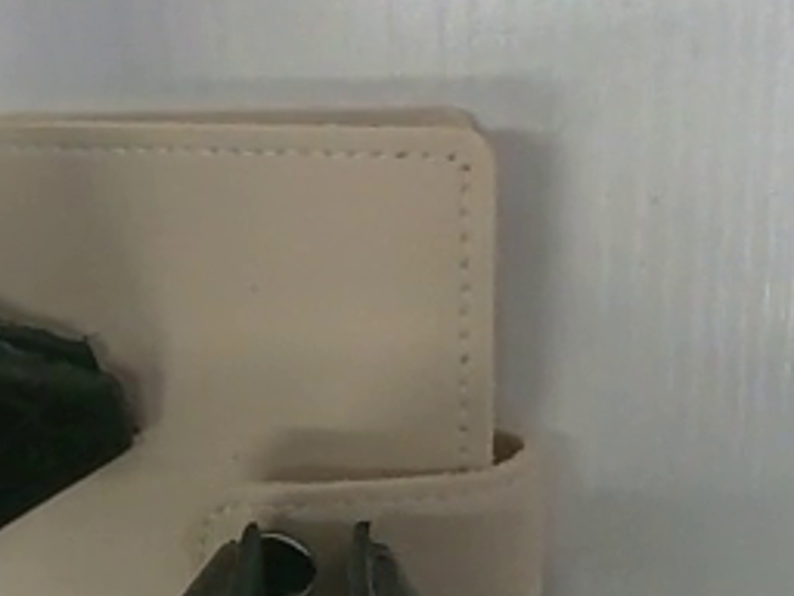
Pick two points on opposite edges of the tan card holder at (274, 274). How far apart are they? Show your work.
Physical size ~ 6.9 cm
Opposite edges: (41, 506), (518, 443)
Size in pixels = sqrt((518 - 41)**2 + (506 - 443)**2) = 481 px
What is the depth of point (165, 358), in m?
0.160
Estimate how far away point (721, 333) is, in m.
0.147
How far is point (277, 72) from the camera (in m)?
0.156
